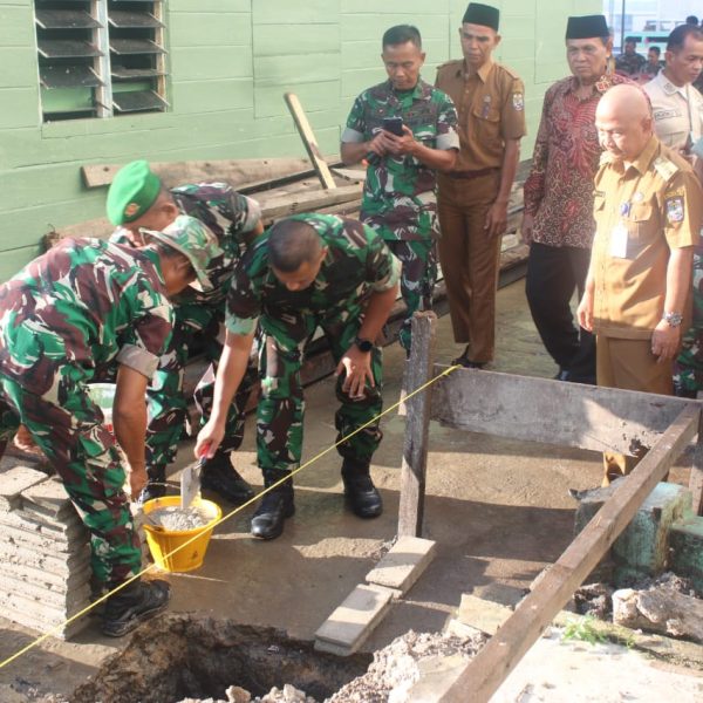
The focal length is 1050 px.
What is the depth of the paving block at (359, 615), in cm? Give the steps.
Edges: (382, 586), (327, 652)
Real size ≈ 32.6 cm
Apparent size = √((382 − 327)² + (652 − 586)²) = 86 px
Distance from the camera = focal length × real size ÷ apparent size = 1050 × 32.6 ÷ 86 = 398.0 cm
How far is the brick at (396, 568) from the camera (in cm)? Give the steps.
Edges: (365, 582), (435, 542)
Real size ≈ 33.9 cm
Apparent size = √((435 − 365)² + (582 − 542)²) = 81 px
Distance from the camera = focal length × real size ÷ apparent size = 1050 × 33.9 ÷ 81 = 439.4 cm
